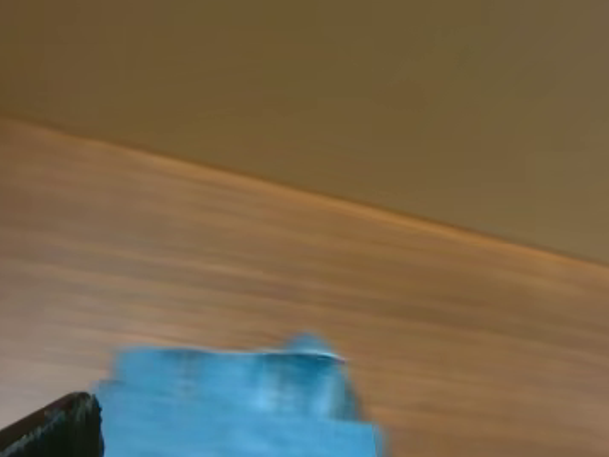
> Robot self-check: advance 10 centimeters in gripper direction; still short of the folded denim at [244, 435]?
yes
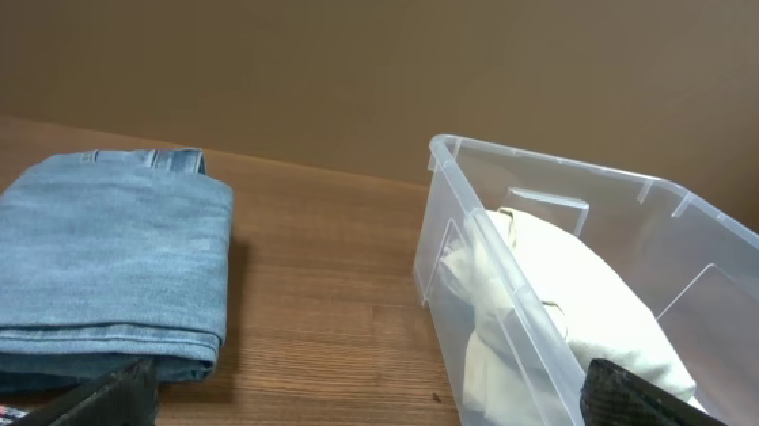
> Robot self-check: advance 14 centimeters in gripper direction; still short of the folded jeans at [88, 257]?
yes
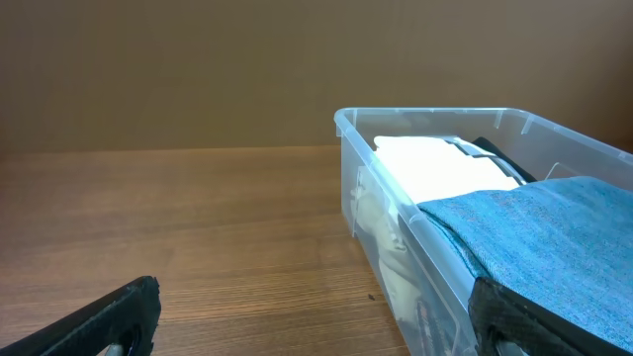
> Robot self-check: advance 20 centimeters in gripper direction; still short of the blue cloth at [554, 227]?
no
